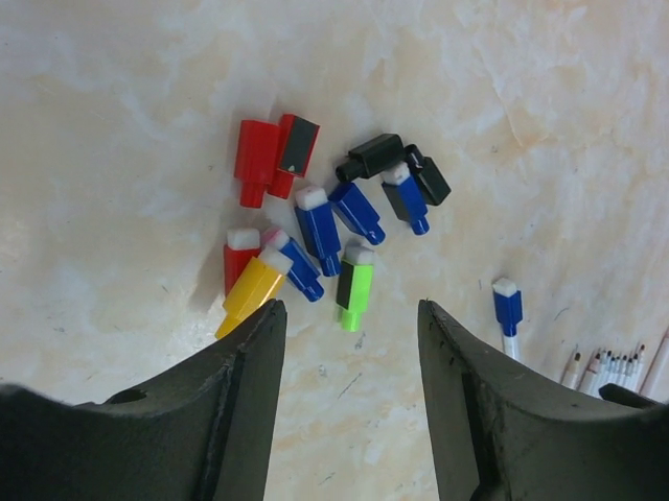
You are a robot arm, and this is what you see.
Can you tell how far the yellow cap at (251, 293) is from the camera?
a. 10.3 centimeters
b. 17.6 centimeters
b. 17.6 centimeters
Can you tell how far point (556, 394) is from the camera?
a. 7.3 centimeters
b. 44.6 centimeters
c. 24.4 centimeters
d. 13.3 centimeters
a. 7.3 centimeters
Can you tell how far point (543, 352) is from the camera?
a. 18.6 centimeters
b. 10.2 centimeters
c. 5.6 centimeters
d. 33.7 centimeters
d. 33.7 centimeters
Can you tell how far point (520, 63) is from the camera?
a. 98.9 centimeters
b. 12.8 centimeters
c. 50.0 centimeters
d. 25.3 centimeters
d. 25.3 centimeters
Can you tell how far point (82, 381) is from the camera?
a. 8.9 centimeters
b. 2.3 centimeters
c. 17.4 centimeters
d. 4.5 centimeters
c. 17.4 centimeters
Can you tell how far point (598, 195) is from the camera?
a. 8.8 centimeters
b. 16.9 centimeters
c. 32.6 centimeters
c. 32.6 centimeters
